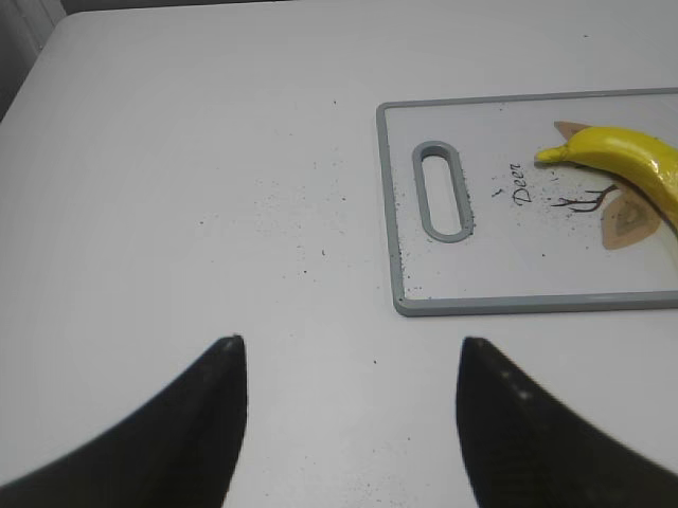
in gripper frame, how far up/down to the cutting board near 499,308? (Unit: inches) down: 4.0
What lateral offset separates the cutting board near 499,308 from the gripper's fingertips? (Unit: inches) right: 4.2
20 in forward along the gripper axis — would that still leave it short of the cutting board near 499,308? no
